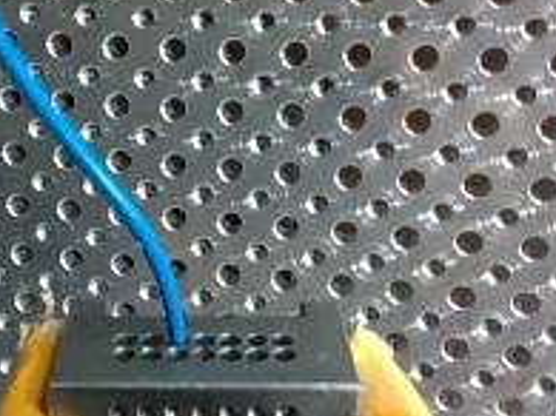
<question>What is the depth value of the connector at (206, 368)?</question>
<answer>about 11.4 centimeters</answer>
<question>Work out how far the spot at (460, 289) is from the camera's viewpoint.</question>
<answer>about 30.1 centimeters</answer>
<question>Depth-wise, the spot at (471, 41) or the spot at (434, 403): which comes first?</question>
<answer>the spot at (471, 41)</answer>
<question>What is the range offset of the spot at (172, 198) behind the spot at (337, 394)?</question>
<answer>about 18.8 centimeters</answer>
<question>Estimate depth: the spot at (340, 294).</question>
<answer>about 30.6 centimeters</answer>
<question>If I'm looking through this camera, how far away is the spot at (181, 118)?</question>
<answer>about 29.0 centimeters</answer>
